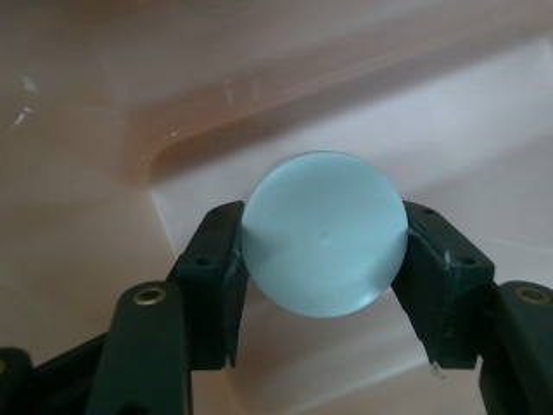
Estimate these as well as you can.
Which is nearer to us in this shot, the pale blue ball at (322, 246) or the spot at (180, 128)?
The pale blue ball at (322, 246)
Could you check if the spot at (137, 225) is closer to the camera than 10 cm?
No
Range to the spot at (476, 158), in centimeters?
About 18.2 cm
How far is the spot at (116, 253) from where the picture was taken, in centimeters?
About 17.4 cm
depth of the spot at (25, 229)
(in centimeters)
About 17.1 cm
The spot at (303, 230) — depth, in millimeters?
About 85 mm
